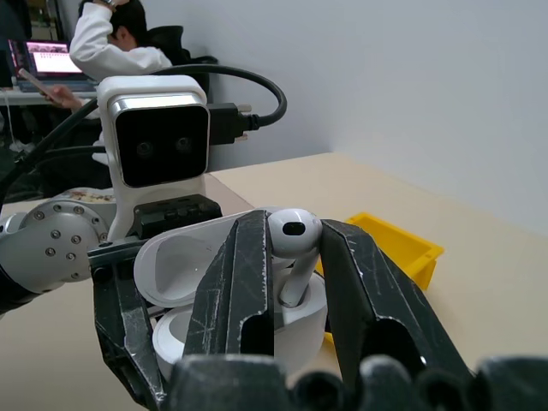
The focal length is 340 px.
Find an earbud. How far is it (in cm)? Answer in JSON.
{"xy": [294, 233], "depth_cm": 9.4}
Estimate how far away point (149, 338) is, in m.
0.106
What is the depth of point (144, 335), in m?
0.107
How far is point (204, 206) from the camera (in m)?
0.170
